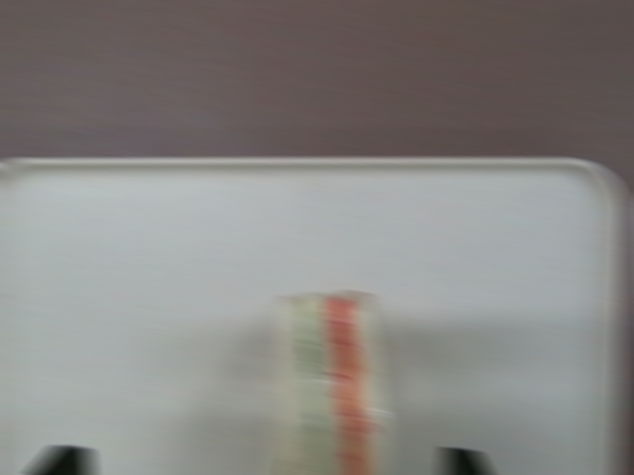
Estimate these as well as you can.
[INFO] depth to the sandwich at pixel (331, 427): 0.301 m
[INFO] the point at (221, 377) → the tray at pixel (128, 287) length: 0.075 m
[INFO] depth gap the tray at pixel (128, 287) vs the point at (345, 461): 0.047 m
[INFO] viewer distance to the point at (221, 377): 0.351 m
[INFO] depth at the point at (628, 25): 0.366 m
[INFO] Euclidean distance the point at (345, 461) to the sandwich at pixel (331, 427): 0.018 m
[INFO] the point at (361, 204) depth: 0.355 m
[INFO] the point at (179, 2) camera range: 0.347 m
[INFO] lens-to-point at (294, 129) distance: 0.353 m
